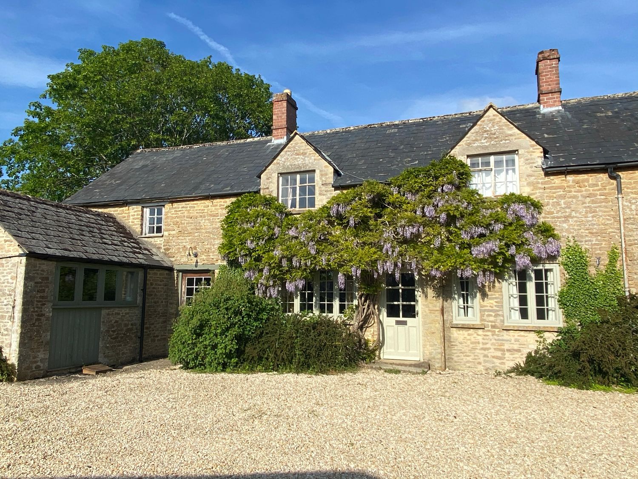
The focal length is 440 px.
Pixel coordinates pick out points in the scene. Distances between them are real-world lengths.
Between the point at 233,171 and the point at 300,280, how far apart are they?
5131 mm

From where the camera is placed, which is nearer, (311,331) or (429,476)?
(429,476)

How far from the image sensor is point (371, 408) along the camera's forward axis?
7.29 metres

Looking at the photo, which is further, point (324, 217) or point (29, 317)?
point (324, 217)

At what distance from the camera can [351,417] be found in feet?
22.2

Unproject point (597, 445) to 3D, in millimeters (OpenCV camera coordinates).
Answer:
(3564, 2631, 5668)

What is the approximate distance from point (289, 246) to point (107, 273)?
501cm

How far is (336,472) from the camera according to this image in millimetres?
4750

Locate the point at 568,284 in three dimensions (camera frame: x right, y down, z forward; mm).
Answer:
(5573, 1006, 9891)

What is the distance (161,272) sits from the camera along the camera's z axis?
13312 mm

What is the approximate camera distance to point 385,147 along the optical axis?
525 inches

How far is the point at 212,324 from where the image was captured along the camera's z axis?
1039 cm

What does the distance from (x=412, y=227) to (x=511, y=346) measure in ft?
11.7

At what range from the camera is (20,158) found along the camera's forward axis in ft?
74.1

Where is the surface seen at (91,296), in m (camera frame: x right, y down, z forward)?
(-5.72, 1.43, 11.16)

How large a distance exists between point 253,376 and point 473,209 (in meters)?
6.26

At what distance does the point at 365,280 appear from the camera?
36.8ft

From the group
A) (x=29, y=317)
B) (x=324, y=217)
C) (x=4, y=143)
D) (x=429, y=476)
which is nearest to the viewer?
(x=429, y=476)

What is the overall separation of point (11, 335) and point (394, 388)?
7.93 metres

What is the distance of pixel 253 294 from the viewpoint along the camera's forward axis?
37.9 ft

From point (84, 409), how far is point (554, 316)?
9.65 m

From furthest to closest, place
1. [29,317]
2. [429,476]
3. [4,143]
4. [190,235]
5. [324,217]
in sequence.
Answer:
1. [4,143]
2. [190,235]
3. [324,217]
4. [29,317]
5. [429,476]

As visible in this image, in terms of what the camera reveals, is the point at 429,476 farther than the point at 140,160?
No
